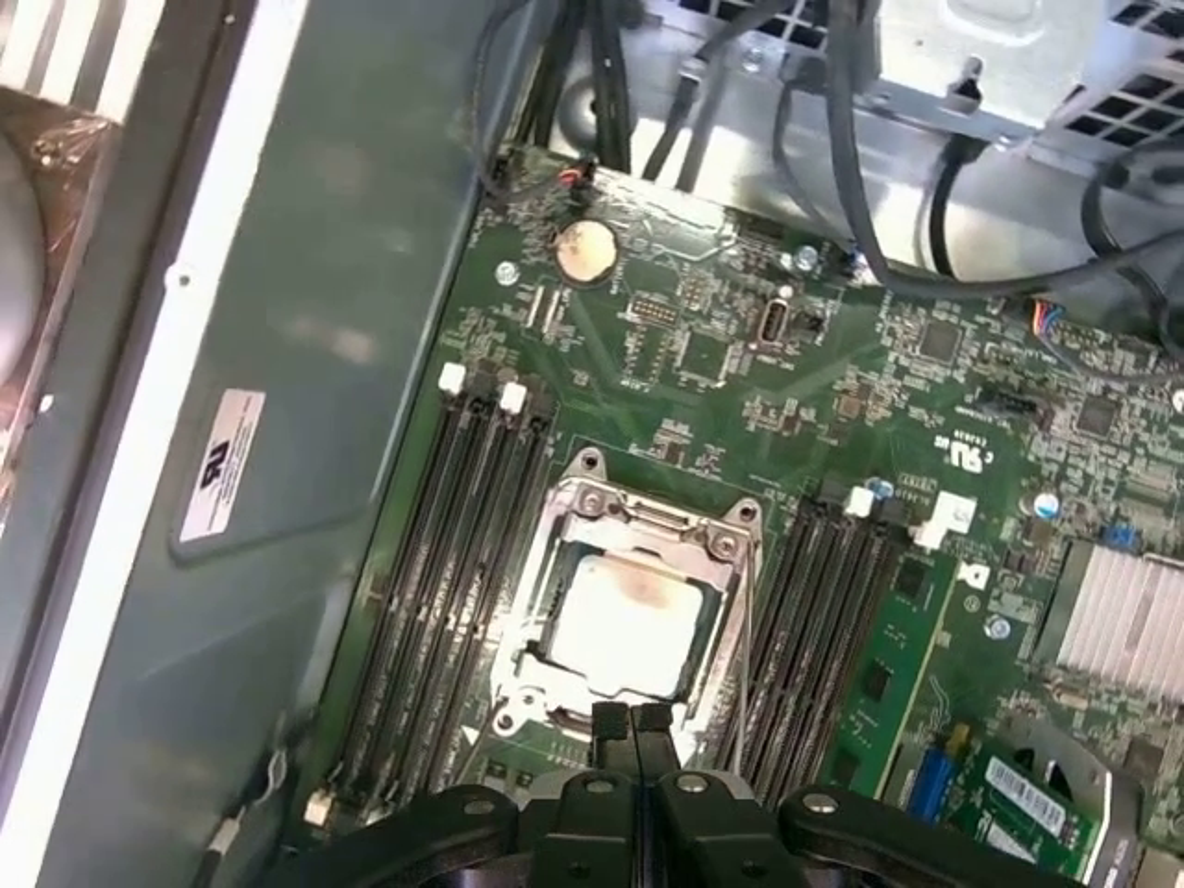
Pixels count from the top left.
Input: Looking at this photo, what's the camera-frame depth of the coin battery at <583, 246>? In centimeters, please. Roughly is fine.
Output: 24
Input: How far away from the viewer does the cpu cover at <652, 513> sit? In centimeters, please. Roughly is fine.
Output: 24
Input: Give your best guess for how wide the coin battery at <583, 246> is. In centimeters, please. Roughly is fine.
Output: 2
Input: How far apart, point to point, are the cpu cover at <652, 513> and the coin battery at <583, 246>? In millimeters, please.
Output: 91
